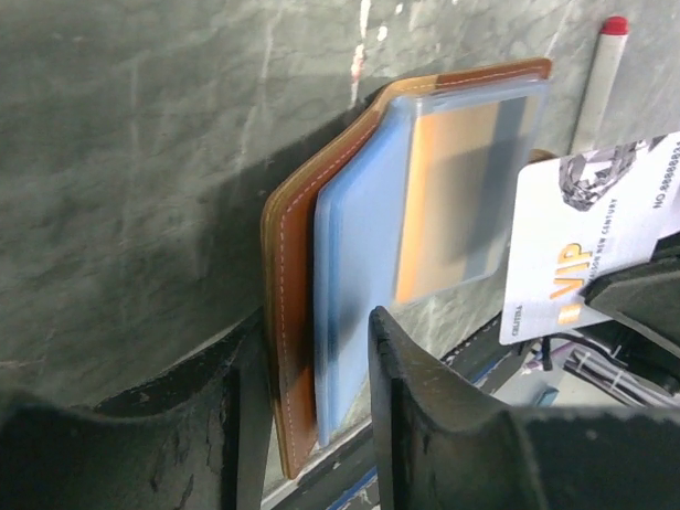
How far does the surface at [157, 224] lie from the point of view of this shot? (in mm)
115 mm or so.

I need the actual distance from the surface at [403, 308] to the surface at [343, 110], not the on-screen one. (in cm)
~12.0 cm

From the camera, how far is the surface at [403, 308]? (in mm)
Around 236 mm.

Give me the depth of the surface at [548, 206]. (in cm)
14.7 cm, roughly.

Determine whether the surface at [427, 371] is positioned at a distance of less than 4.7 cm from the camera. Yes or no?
No.

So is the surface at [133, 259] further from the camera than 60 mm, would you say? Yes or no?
Yes.

